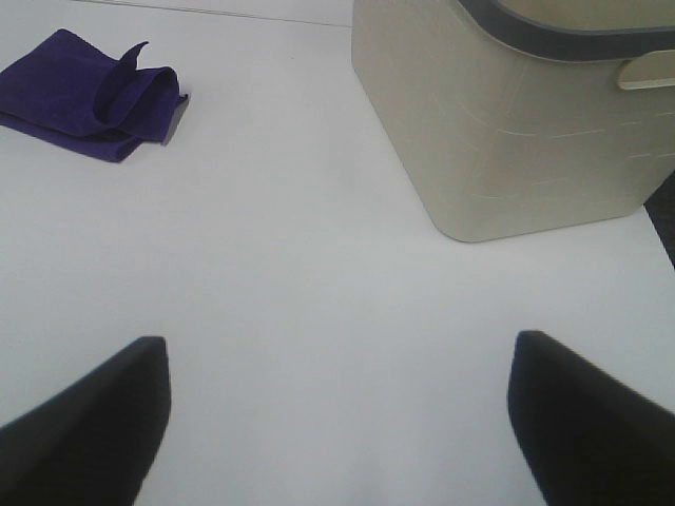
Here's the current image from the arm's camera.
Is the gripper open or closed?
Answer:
It is open.
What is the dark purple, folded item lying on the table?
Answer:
A folded cloth
Tell me how far into the scene the towel seen at (x=90, y=96) sits, measured from the camera. [inches]
Answer:
Approximately 20.1 inches
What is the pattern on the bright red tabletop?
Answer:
The tabletop is not red; it is plain white.
